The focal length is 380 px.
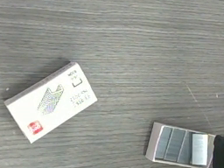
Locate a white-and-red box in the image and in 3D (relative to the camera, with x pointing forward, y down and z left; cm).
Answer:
(51, 101), at (24.7, 1.1, 4.0)

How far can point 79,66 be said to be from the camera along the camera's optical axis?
25.3 centimetres

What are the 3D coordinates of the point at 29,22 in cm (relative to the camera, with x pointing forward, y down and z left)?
(25.1, -4.1, 5.5)

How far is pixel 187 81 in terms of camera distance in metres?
0.308

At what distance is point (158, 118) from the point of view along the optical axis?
0.994 ft

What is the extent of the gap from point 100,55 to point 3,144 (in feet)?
0.301

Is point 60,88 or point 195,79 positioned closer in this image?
point 60,88

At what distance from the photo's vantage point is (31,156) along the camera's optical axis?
264 mm

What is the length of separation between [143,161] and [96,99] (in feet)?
0.247

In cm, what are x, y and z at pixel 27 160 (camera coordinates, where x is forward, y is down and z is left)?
(26.3, 5.4, 5.9)

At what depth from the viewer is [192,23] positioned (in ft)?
0.994

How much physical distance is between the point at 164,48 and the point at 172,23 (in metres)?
0.021

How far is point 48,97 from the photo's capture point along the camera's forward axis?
246 millimetres

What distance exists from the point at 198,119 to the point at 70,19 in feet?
0.455

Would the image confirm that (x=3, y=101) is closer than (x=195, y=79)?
Yes

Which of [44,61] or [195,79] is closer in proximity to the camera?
[44,61]

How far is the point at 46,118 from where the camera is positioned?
9.76 inches

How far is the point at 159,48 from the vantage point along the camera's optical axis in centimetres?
29.4
